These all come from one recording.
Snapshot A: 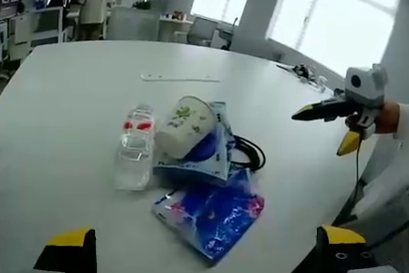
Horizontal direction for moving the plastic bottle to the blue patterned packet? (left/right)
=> Right
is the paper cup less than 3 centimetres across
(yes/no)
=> No
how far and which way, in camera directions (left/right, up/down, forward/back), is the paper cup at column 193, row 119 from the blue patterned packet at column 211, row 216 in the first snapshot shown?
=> Left 2.6 centimetres; up 12.7 centimetres; forward 4.1 centimetres
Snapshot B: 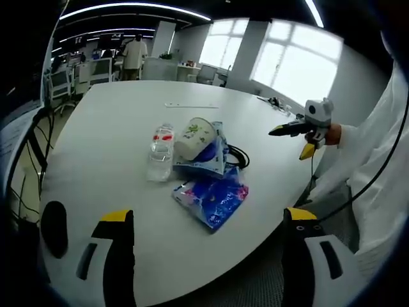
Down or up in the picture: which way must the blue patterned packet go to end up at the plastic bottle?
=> Up
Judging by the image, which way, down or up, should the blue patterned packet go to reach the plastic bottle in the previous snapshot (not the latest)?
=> Up
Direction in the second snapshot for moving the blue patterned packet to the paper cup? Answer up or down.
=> Up
